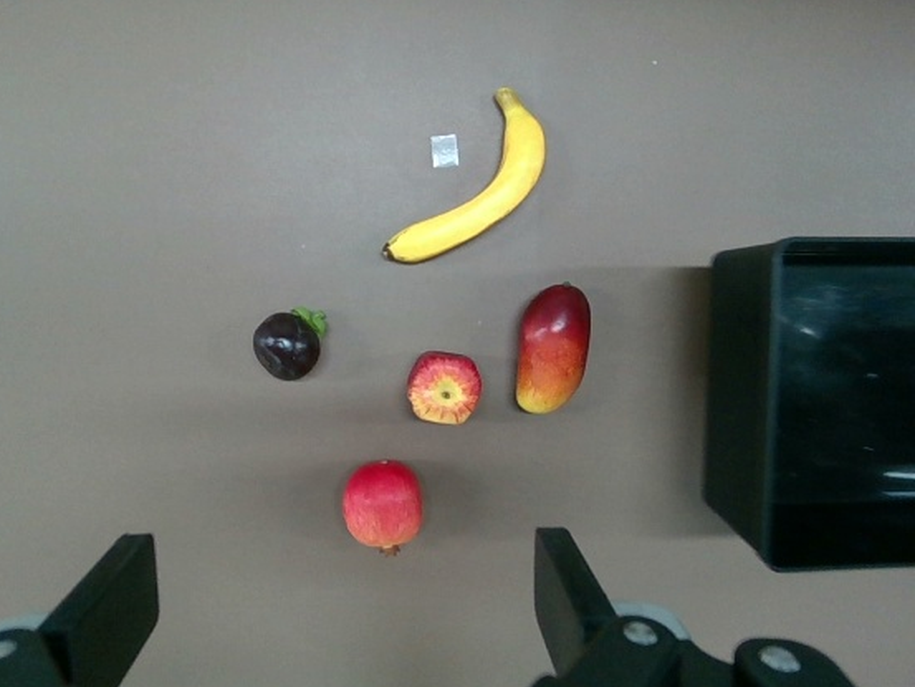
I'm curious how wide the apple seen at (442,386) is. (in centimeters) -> Just about 7 cm.
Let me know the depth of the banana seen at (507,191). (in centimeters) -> Roughly 57 cm from the viewpoint.
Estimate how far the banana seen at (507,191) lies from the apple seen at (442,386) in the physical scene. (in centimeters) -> Just about 18 cm.
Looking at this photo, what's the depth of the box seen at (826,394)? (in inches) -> About 24 in from the camera.
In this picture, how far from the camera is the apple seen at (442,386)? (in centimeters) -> About 56 cm.
